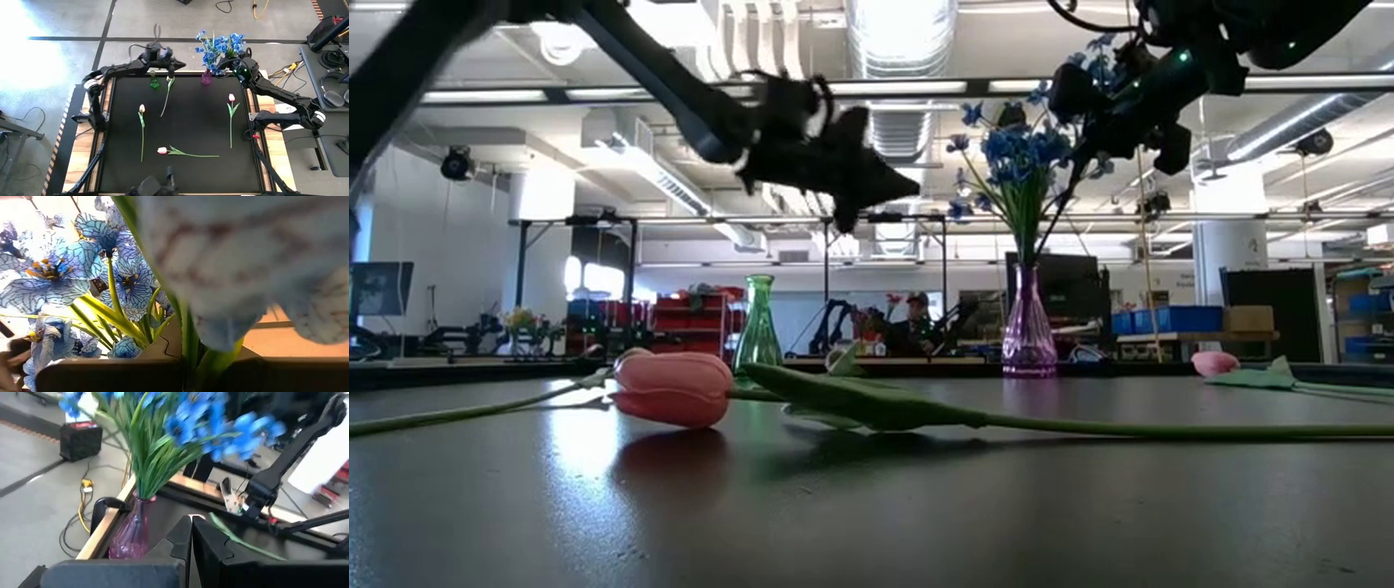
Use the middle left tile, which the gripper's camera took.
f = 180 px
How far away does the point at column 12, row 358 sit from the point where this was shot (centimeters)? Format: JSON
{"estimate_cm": 23.4}
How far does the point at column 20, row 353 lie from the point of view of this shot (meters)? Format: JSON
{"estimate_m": 0.254}
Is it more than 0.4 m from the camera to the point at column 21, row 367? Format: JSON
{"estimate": false}
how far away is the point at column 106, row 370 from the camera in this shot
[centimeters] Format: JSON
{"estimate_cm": 3.4}
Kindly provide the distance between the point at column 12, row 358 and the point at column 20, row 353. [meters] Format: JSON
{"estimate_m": 0.021}
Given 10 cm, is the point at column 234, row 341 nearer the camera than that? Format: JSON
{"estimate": true}
